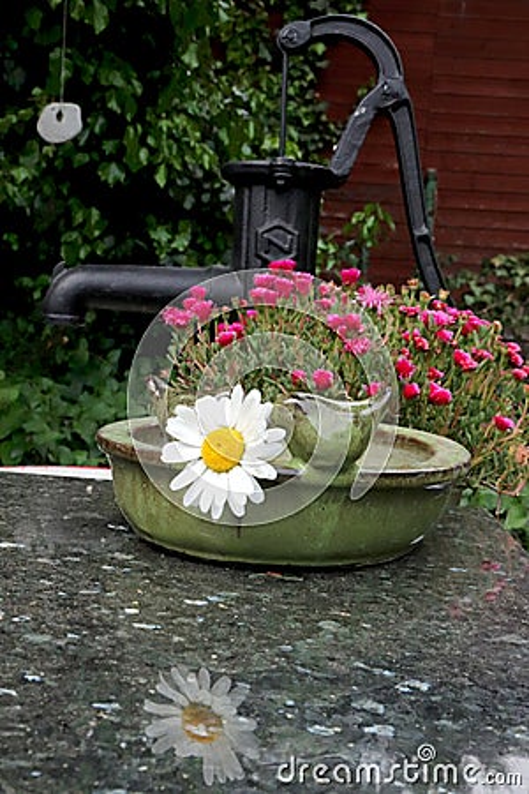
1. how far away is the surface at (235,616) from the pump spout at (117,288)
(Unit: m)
1.001 m
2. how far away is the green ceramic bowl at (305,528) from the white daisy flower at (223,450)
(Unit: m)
0.095 m
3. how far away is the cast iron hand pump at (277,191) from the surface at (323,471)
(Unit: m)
0.709 m
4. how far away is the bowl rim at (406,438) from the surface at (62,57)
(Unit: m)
1.658 m
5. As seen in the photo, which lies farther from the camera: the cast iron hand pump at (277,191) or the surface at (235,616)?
The cast iron hand pump at (277,191)
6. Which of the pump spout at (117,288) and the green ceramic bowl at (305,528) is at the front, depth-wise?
The green ceramic bowl
